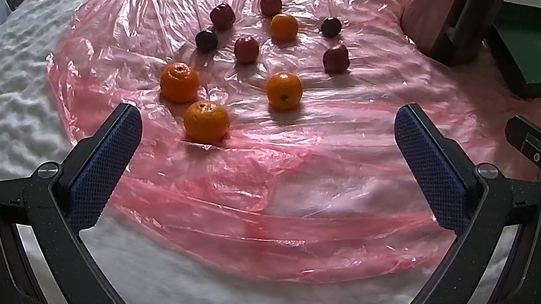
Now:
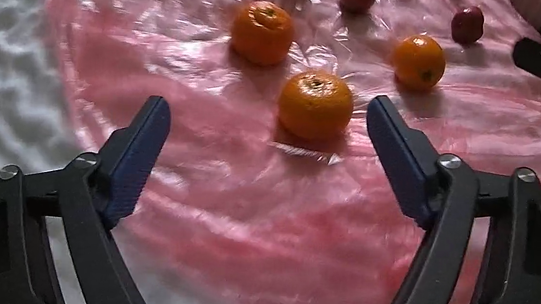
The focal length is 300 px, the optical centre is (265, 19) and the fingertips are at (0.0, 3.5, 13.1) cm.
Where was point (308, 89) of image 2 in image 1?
[196, 110]
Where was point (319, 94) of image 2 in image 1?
[202, 112]
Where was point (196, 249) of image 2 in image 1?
[134, 200]
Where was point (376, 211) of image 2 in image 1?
[234, 177]
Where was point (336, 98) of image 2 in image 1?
[212, 114]
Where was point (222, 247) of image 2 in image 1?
[148, 199]
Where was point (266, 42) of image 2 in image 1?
[178, 87]
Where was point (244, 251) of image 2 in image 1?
[159, 200]
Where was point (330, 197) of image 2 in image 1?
[208, 170]
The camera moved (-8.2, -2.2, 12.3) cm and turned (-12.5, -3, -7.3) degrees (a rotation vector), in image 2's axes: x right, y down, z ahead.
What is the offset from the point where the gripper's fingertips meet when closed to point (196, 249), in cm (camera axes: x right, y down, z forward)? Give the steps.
Same point in image 1: (134, 200)
Lens distortion: large, but it has little effect on this depth
With the camera's turn undone = (134, 200) rotated by (12.5, 3, 7.3) degrees = (148, 103)
Disparity in y = 103 - 249 = -146 px
Pixels from centre = 103 - 19 = 84 px
Depth = (focal length · move down - pixels from centre · move ahead) / disparity = (300 · (-2.2) - 84 · 12.3) / (-146) = (-660 - 1033.2) / (-146) = -1693.2 / (-146) = 11.6 cm
Right of the camera ≈ -3.5 cm
Down from the camera ≈ 11.7 cm
Offset = (right, down, depth) - fingertips = (-3.5, 11.7, 11.6) - (0.0, 3.5, 13.1) = (-3.5, 8.2, -1.5) cm
Between the fingers? no
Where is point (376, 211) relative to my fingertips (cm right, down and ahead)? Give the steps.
Same point in image 1: (234, 177)
Lens distortion: too large to triangulate
Estimated depth ≈ 12.5 cm
Right of the camera ≈ 5.7 cm
Down from the camera ≈ 10.0 cm
Offset = (right, down, depth) - fingertips = (5.7, 10.0, 12.5) - (0.0, 3.5, 13.1) = (5.7, 6.5, -0.6) cm
Between the fingers? no
